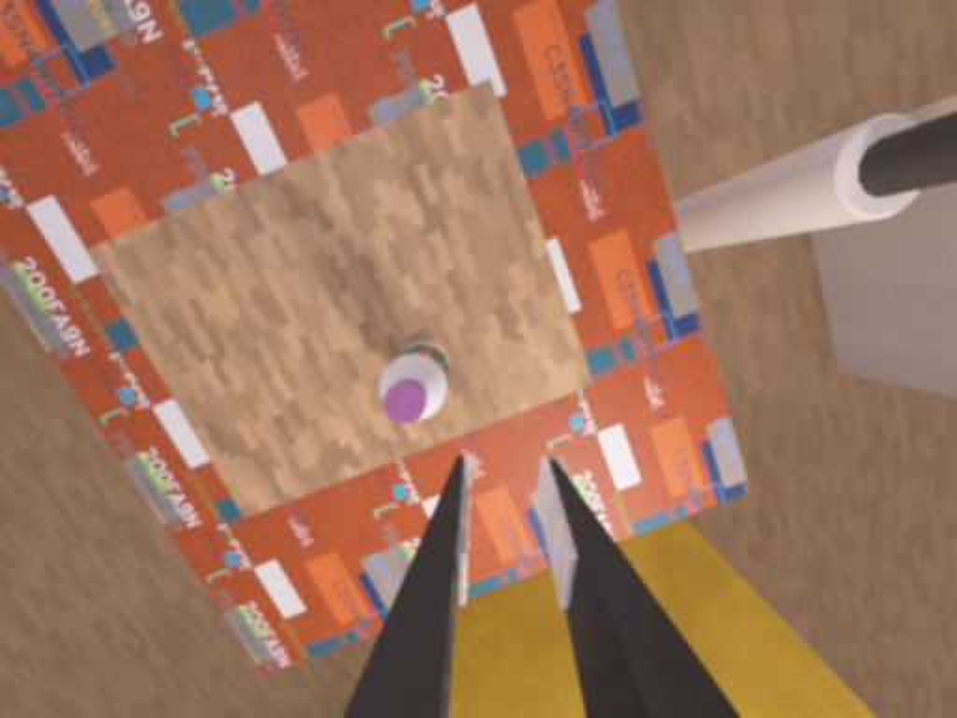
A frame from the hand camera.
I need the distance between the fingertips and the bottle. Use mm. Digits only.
147
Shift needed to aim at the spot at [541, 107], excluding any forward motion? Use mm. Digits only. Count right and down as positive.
[46, -187]
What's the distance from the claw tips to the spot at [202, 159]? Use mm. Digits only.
401
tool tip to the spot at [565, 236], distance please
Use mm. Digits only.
293
